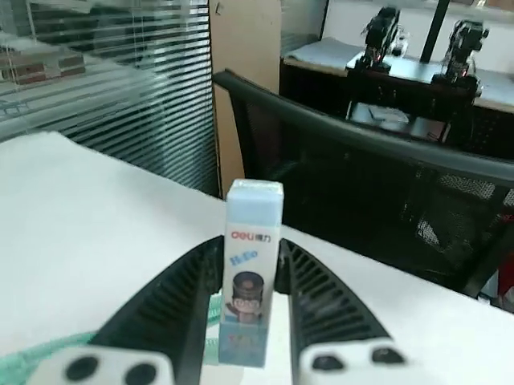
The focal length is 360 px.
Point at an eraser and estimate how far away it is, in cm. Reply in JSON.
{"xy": [254, 200], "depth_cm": 12.1}
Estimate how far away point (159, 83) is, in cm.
101.3
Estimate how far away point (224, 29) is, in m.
1.093
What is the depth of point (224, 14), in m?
1.070
